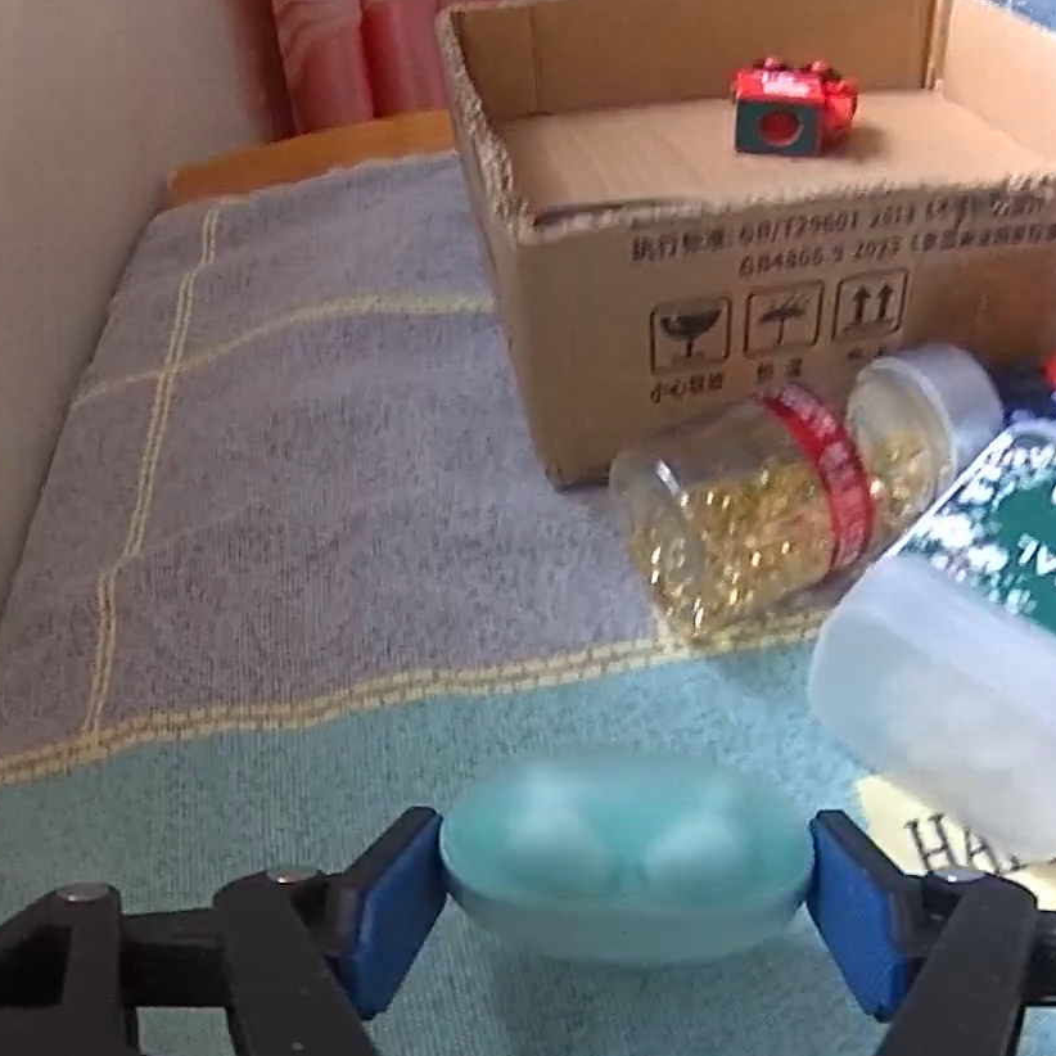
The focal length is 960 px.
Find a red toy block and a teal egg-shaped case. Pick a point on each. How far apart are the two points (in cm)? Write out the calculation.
Red toy block: pixel (786, 107), depth ≈ 34.3 cm
Teal egg-shaped case: pixel (624, 870), depth ≈ 12.7 cm
Difference across the image ≈ 24.2 cm
Depth difference = 34.3 - 12.7 = 21.6 cm
Total distance = √(difference across the image² + depth difference²) = √(24.2² + 21.6²) = 32.4 cm
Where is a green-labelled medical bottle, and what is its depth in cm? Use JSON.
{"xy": [1014, 639], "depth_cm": 16.6}
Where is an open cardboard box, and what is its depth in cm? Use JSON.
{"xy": [896, 253], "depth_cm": 22.0}
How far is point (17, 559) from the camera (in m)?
0.257
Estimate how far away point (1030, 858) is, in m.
0.177
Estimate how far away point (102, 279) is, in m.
0.345
